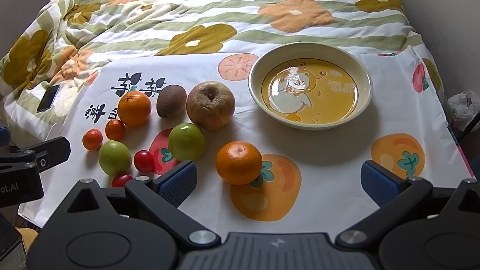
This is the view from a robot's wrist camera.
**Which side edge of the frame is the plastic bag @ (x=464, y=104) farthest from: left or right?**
left

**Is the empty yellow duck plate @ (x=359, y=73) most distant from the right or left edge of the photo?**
left

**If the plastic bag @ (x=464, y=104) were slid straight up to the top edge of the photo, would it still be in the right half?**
yes

